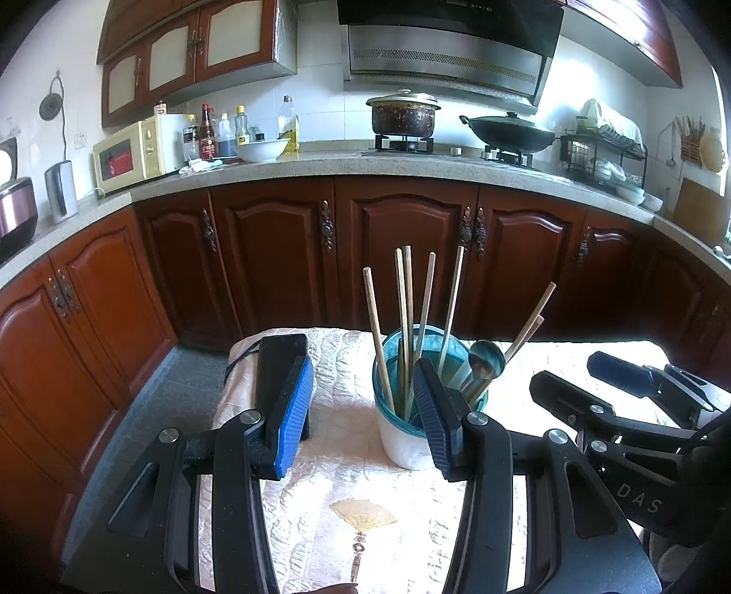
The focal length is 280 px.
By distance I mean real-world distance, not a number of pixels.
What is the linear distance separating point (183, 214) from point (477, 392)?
96.4 cm

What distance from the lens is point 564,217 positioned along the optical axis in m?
0.68

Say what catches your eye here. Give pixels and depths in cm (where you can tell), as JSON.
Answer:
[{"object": "small fan charm", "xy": [363, 518], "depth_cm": 23.8}, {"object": "dark spoon", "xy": [485, 360], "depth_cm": 23.6}, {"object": "cloth-covered table", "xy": [329, 461], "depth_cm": 30.0}, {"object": "black phone-like slab", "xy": [280, 379]}]

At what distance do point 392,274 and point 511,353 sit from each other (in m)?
0.64

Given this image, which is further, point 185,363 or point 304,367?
point 185,363

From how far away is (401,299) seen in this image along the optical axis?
0.941ft

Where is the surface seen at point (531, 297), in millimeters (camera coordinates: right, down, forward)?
(585, -4, 847)

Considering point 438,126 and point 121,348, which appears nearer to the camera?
point 121,348

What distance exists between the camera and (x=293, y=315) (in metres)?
0.97

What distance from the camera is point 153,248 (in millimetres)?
861

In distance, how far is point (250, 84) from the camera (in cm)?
98.0

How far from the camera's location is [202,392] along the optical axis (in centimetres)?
97.3

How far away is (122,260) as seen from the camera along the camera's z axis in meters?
0.75

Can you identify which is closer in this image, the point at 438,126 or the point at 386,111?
the point at 386,111

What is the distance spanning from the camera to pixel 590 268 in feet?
2.48

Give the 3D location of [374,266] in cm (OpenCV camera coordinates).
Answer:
(4.0, -9.7, 84.6)

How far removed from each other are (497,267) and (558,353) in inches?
18.89

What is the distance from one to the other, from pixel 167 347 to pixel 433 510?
1.27m
